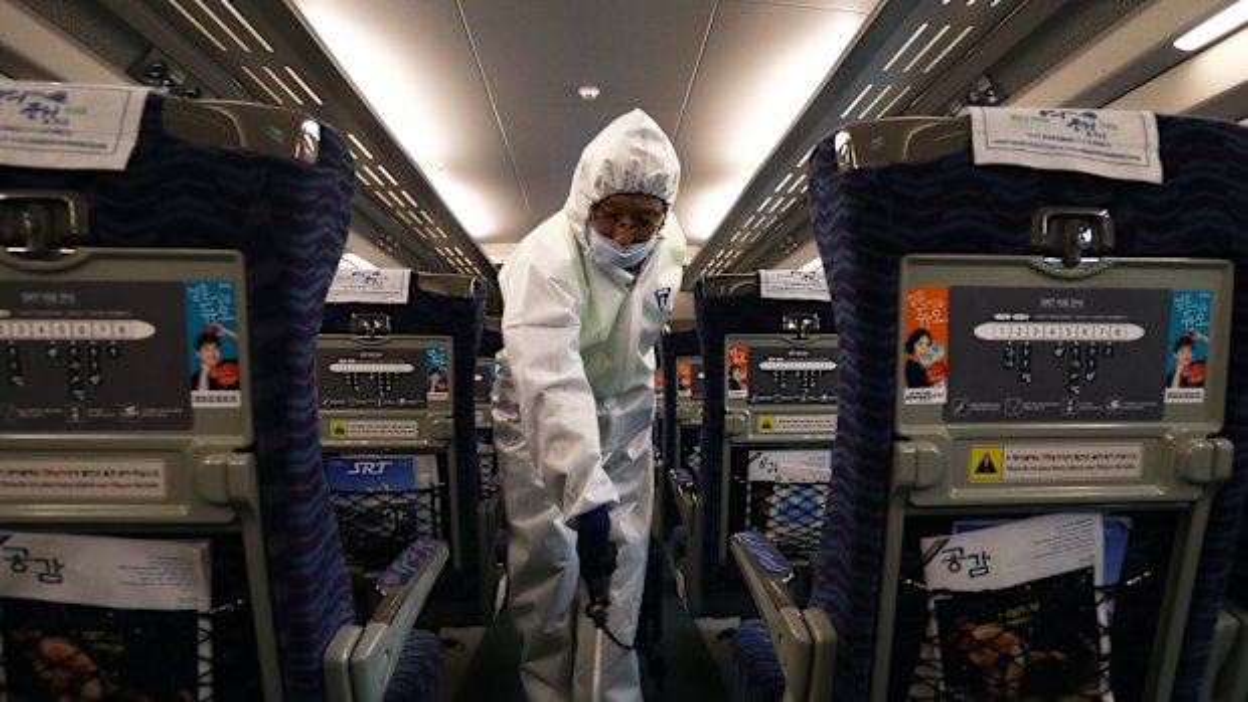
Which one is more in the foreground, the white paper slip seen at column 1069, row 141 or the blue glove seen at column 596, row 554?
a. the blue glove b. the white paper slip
b
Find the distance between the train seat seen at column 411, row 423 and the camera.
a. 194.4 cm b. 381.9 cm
a
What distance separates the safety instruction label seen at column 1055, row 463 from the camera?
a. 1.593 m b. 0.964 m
b
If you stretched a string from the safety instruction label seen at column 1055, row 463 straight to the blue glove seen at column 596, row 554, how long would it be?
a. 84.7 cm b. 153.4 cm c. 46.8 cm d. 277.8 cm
a
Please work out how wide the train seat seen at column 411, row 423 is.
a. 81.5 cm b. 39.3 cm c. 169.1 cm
b
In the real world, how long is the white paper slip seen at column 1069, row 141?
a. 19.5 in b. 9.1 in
b
